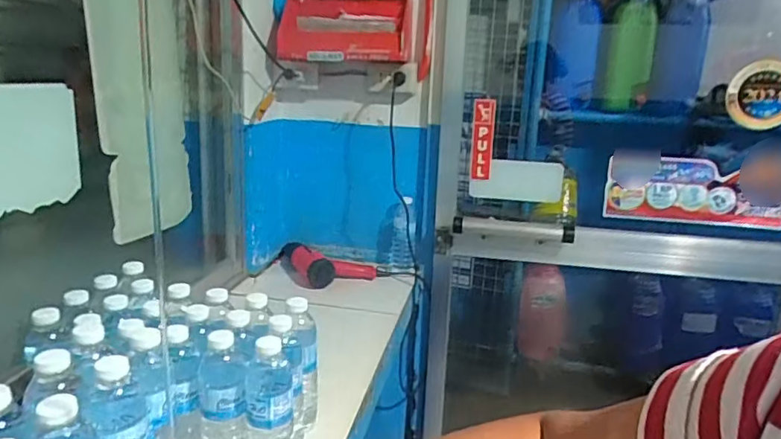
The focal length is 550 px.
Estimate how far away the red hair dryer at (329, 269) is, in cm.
145.0
